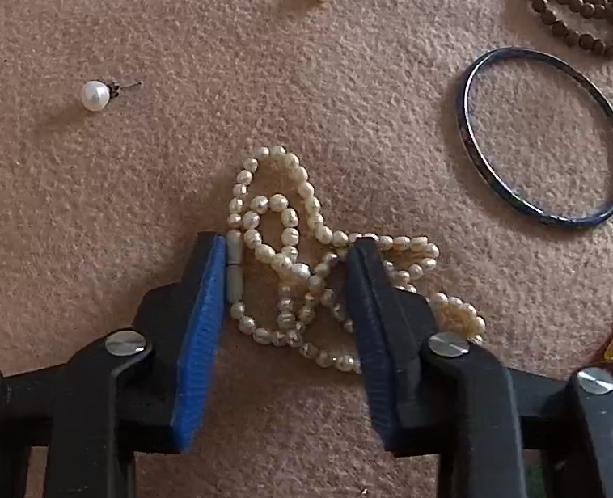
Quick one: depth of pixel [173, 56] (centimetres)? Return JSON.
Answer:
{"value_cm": 14}
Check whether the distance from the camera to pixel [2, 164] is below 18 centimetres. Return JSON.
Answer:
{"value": true}
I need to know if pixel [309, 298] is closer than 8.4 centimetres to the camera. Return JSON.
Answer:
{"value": false}
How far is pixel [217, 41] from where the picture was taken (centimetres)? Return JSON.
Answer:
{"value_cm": 14}
